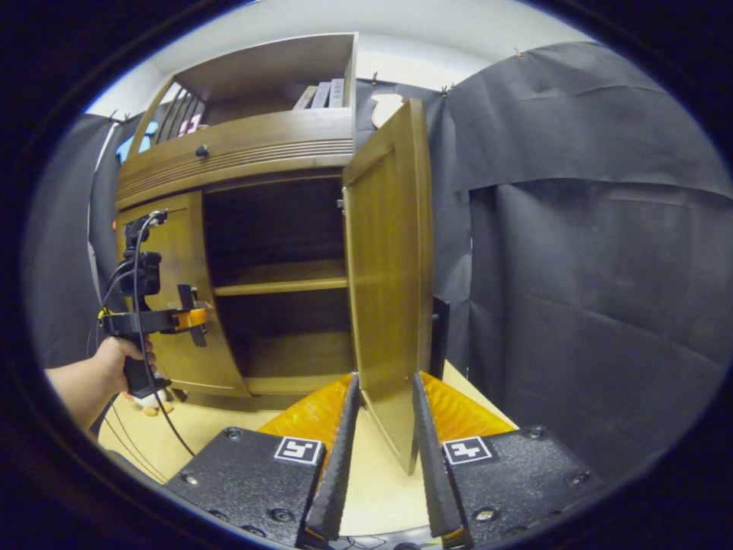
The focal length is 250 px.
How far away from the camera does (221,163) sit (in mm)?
344

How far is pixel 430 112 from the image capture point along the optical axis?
1.00m

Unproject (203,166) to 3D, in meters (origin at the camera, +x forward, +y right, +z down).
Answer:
(0.339, -0.307, -0.228)

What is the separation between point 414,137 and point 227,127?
1.399ft

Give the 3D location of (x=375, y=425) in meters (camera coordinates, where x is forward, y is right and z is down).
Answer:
(0.472, 0.014, 0.395)

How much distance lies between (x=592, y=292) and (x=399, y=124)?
661 millimetres

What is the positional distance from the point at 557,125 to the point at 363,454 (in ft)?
3.53

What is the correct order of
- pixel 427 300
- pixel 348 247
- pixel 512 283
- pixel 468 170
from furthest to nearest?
pixel 468 170
pixel 512 283
pixel 348 247
pixel 427 300

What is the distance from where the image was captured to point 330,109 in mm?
365

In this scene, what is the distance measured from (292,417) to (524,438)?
0.10 meters

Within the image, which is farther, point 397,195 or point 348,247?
point 348,247

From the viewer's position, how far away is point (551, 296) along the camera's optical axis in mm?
581

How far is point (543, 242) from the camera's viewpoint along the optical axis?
23.31 inches

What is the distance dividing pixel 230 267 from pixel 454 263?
952 mm

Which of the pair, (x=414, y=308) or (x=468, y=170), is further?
(x=468, y=170)

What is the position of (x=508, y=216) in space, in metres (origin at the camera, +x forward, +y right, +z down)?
(0.713, 0.477, -0.230)

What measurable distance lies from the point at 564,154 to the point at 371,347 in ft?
2.43

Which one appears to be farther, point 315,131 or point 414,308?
point 315,131

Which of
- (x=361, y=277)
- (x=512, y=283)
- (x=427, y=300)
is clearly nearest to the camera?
(x=427, y=300)

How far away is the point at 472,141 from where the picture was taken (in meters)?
0.84

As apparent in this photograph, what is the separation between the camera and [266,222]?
660 mm

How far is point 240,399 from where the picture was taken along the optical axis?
561mm

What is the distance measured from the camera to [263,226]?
0.66m
